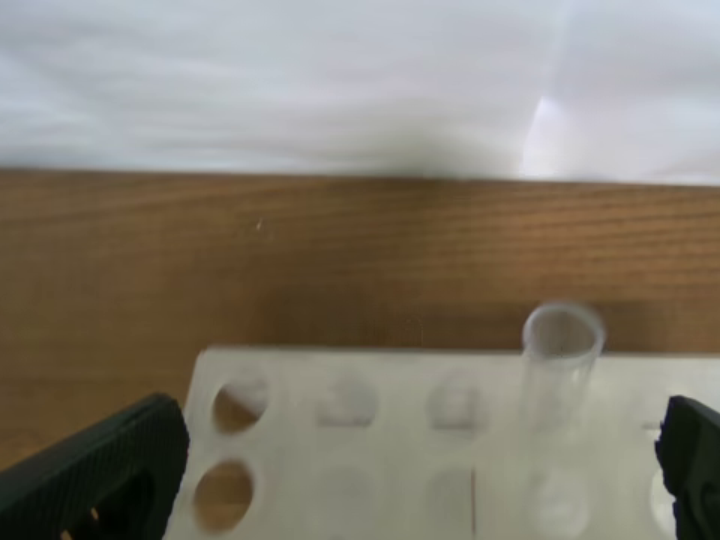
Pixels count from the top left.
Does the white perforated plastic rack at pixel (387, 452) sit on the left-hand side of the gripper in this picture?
Yes.
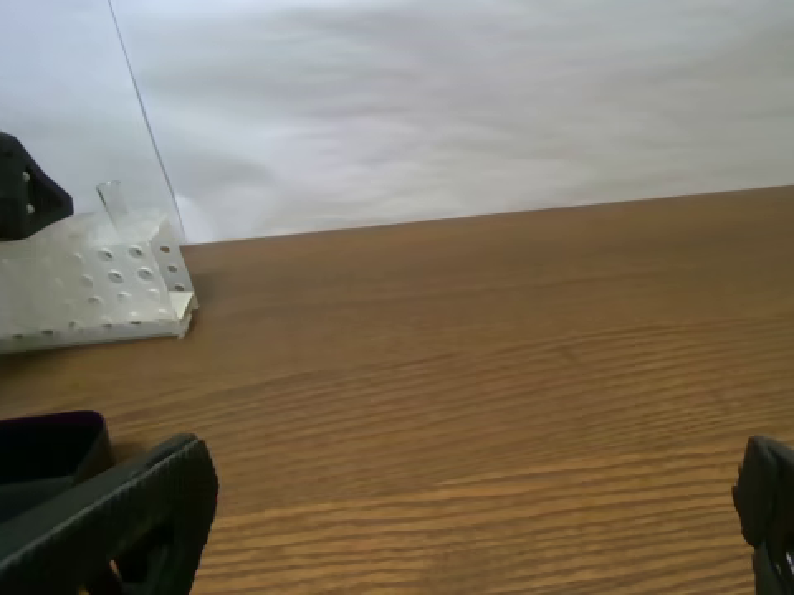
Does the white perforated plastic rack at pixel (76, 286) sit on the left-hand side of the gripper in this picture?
Yes.
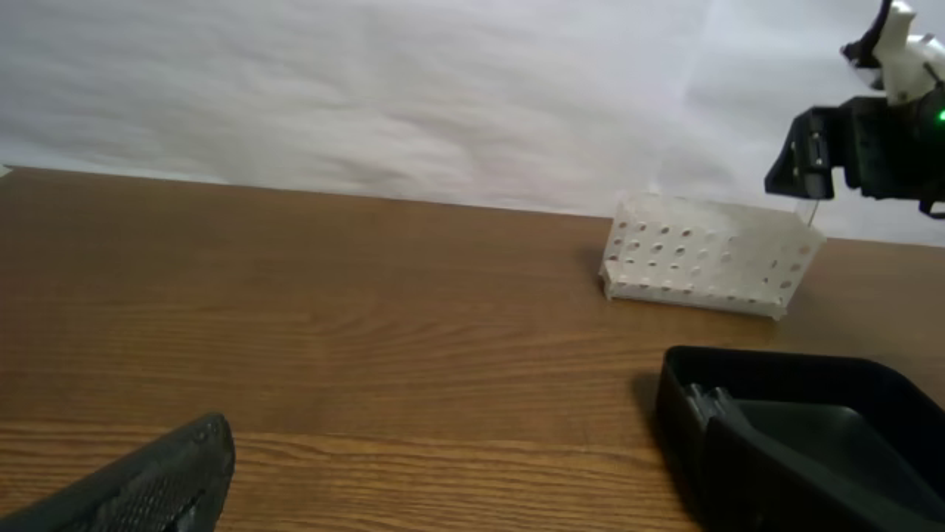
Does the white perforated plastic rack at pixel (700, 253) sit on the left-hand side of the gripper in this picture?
No.
